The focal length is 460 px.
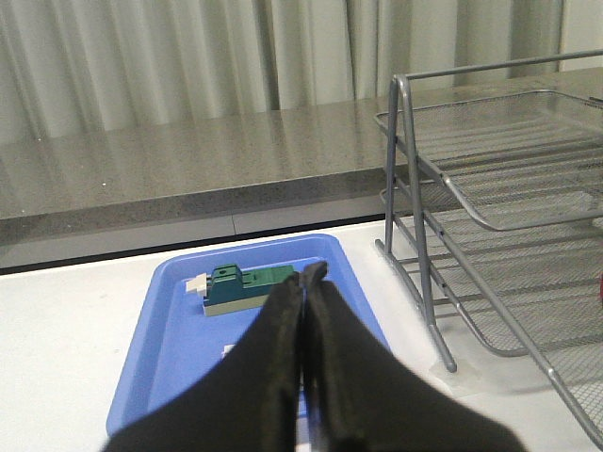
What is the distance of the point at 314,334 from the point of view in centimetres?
9.8

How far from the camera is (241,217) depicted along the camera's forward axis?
76.5 cm

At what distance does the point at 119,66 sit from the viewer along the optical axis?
1.24m

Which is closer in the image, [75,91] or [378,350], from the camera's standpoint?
[378,350]

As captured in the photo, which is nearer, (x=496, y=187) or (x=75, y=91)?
(x=496, y=187)

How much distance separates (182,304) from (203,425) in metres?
0.57

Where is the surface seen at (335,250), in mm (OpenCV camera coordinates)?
(47, 64, 640)

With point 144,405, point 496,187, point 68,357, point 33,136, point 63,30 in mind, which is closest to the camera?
point 144,405

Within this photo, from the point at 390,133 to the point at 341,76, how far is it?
2.501 ft

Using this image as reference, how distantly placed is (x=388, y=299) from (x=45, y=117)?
1.07 metres

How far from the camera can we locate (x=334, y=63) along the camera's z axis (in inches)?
48.82

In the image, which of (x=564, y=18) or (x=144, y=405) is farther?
(x=564, y=18)

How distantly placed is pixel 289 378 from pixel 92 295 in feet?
2.17

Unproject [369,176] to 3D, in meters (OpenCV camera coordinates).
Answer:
(0.110, -0.046, 0.752)

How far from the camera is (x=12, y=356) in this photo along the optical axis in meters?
0.56

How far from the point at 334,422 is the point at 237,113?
129.1 cm

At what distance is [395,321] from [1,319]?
1.727 ft

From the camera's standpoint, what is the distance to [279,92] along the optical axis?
1.28 meters

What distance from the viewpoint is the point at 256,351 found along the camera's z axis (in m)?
0.08

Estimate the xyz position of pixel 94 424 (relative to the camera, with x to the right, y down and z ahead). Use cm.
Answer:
(-19.8, 20.9, 44.4)

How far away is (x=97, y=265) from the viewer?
0.75m

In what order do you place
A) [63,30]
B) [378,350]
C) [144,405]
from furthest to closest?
[63,30] → [144,405] → [378,350]

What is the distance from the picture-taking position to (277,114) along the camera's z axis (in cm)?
123.8
